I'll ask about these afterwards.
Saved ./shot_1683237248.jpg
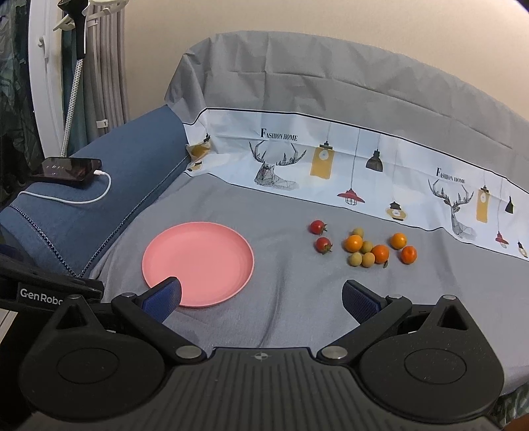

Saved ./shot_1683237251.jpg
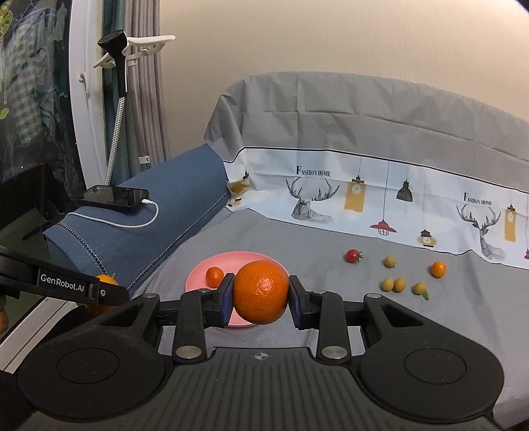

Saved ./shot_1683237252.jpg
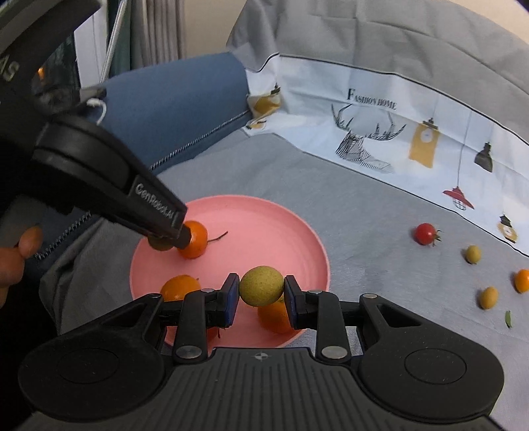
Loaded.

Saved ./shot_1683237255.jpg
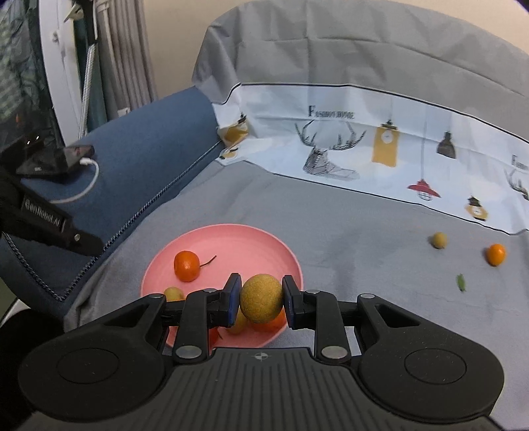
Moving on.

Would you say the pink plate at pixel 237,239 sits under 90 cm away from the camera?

yes

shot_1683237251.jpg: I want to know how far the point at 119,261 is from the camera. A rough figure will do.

38 cm

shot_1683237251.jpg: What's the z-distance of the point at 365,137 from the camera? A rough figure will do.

70 cm

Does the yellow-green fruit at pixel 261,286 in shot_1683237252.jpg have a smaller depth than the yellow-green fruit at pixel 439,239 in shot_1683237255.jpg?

yes

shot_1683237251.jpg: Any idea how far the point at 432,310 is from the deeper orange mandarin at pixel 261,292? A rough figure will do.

46 cm

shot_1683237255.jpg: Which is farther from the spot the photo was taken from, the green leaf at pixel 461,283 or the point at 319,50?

the point at 319,50

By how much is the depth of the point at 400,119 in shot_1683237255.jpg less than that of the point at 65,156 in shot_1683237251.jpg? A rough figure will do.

95 cm

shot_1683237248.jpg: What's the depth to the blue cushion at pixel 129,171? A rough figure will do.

46 cm

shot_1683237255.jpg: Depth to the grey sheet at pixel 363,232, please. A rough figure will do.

38 cm

